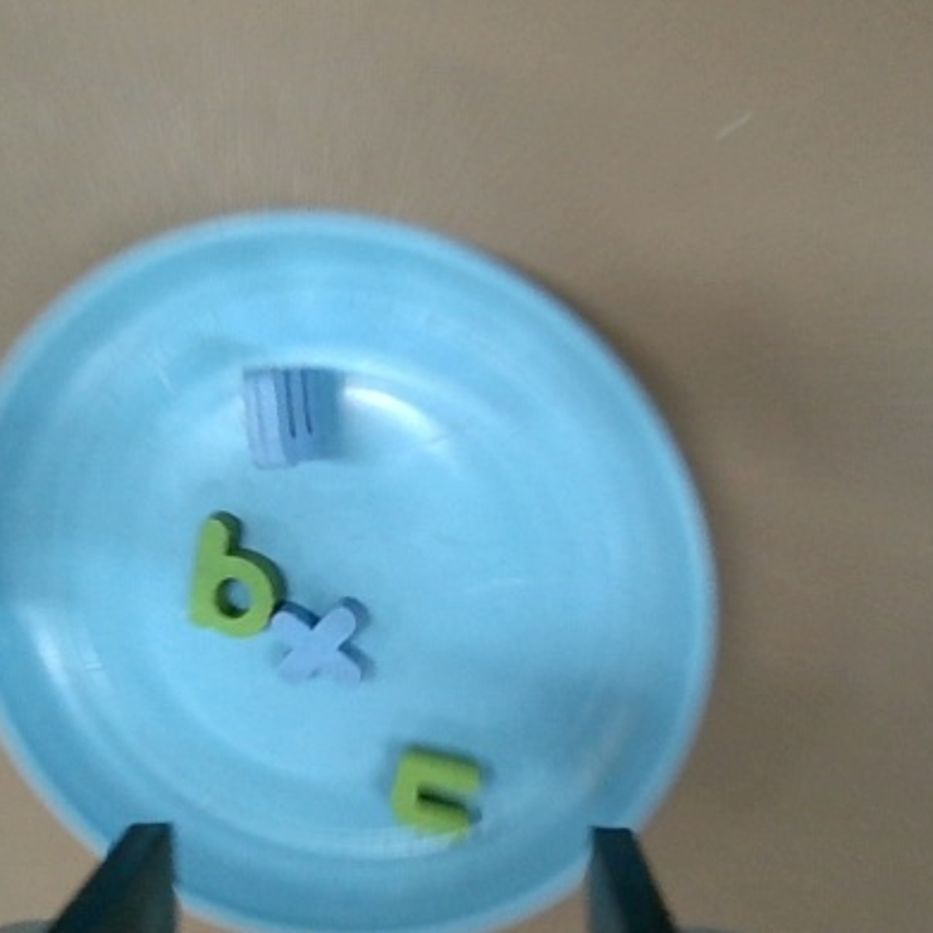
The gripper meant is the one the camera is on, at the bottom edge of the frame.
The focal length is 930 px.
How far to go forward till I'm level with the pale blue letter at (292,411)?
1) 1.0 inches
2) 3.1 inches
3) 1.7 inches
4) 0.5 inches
2)
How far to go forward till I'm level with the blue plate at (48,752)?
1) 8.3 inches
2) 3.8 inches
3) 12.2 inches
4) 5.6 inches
2)
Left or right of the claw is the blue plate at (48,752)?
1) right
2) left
2)
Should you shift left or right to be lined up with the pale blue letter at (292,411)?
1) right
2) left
2)
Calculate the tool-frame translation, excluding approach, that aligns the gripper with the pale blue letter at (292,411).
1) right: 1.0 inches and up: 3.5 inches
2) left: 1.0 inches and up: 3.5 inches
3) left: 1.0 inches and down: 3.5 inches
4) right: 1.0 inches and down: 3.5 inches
2)
